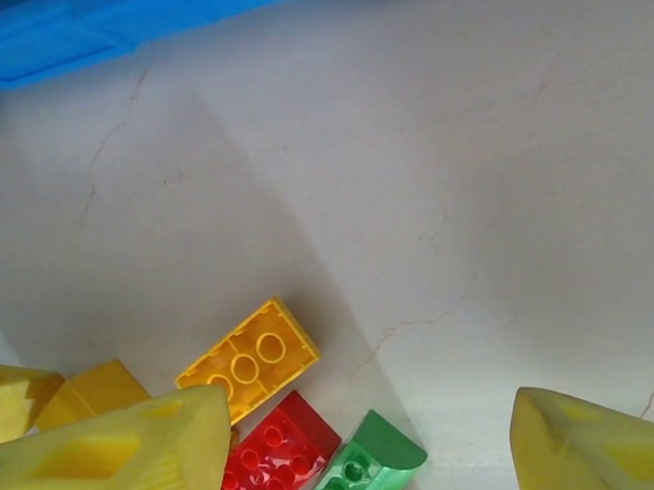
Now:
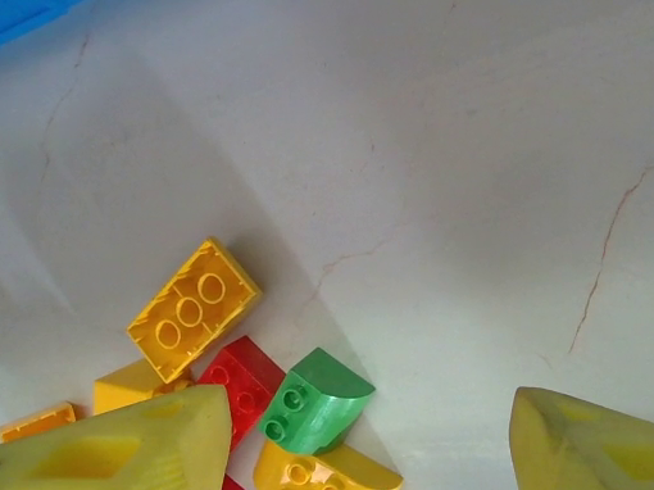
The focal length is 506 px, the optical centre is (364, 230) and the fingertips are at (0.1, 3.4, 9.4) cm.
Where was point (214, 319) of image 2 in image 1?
[271, 379]
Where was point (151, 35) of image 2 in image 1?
[216, 77]
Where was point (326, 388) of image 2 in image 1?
[379, 454]
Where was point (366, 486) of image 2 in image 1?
out of view
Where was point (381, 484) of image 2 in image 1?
out of view
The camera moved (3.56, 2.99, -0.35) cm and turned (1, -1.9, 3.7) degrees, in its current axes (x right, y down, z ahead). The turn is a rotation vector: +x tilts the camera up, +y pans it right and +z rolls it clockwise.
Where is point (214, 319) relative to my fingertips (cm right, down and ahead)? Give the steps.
Same point in image 1: (271, 379)
Lens distortion: small
Corrected for the turn = (271, 379) rotated by (-1, 1.9, -3.7) degrees = (298, 393)
Disparity in x = 298 - 214 = 84 px
Pixels from centre = 298 - 364 = -66 px
Depth = (focal length × move right - pixels from centre × move ahead) / disparity = (506 × 3.56 - (-66) × (-0.35)) / 84 = (1801.36 - 23.1) / 84 = 1778.26 / 84 = 21.2 cm
Right of the camera = (x - centre x) × depth / focal length = (214 - 364) × 21.2 / 506 = -6.3 cm
Down from the camera = (y - centre y) × depth / focal length = (319 - 230) × 21.2 / 506 = 3.7 cm
From the fingertips = (right, down, depth) - fingertips = (-6.3, 3.7, 21.2) - (0.1, 3.4, 9.4) = (-6.4, 0.3, 11.8) cm
Is that point where the fingertips would close? no
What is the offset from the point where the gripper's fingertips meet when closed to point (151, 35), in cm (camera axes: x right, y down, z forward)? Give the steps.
Same point in image 1: (216, 77)
Lens distortion: small
Corrected for the turn = (216, 77) rotated by (-1, 1.9, -3.7) degrees = (226, 97)
Disparity in x = 226 - 151 = 75 px
Pixels from centre = 226 - 364 = -138 px
Depth = (focal length × move right - pixels from centre × move ahead) / disparity = (506 × 3.56 - (-138) × (-0.35)) / 75 = (1801.36 - 48.3) / 75 = 1753.06 / 75 = 23.4 cm
Right of the camera ≈ -9.9 cm
Down from the camera ≈ -9.1 cm
From the fingertips = (right, down, depth) - fingertips = (-9.9, -9.1, 23.4) - (0.1, 3.4, 9.4) = (-10.0, -12.5, 14.0) cm
Is that point where the fingertips would close? no
